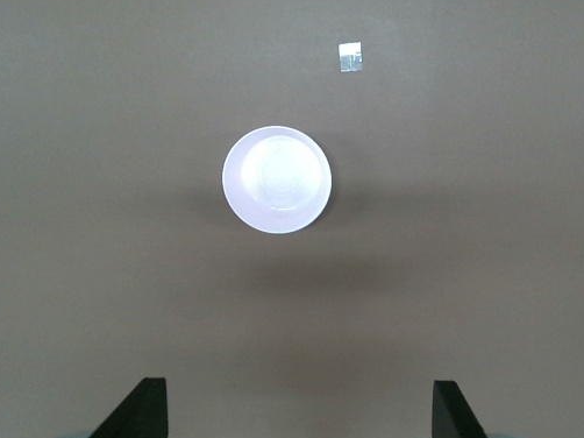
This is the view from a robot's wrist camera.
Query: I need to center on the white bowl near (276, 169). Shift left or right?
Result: Left
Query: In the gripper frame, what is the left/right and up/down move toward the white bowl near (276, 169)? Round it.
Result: 0.05 metres left, 0.09 metres up
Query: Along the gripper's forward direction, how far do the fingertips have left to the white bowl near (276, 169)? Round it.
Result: 0.37 metres
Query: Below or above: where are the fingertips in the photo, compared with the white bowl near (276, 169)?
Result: Below
